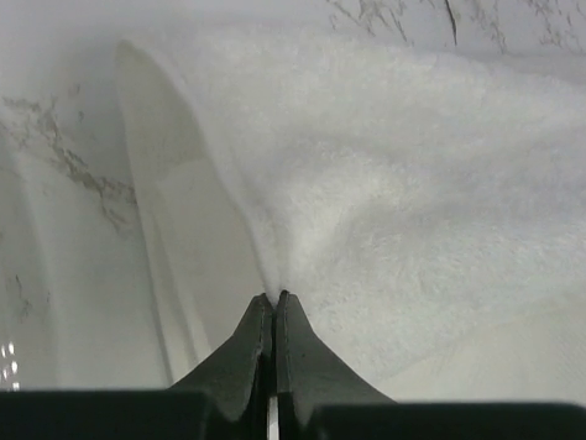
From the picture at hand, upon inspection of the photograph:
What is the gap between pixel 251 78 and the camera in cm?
24.4

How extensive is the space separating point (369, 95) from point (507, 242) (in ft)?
0.348

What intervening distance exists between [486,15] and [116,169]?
0.270 meters

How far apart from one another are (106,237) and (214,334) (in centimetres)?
6.8

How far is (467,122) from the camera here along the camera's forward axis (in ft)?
0.953

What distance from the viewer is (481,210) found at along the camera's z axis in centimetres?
25.1

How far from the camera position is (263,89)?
0.246 m

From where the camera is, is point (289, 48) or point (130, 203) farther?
point (289, 48)

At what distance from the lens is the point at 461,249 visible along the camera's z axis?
0.772ft

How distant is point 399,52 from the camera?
280 mm

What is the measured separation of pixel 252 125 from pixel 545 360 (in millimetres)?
258

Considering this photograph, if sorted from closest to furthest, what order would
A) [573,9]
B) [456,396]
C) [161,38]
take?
[161,38]
[456,396]
[573,9]

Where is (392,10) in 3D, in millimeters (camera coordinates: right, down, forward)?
(62, -130, 308)

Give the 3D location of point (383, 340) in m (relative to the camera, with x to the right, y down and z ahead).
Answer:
(0.042, 0.055, 0.221)

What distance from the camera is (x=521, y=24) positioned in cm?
35.4

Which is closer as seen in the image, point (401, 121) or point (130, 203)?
point (130, 203)

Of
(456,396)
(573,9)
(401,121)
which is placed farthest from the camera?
(573,9)

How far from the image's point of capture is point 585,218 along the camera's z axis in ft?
0.889

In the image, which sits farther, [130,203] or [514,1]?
[514,1]

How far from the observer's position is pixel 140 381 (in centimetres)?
22.4

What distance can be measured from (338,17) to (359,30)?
0.049ft

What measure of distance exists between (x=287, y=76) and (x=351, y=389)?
20.1cm

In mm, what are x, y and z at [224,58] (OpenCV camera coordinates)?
(-34, -79, 240)
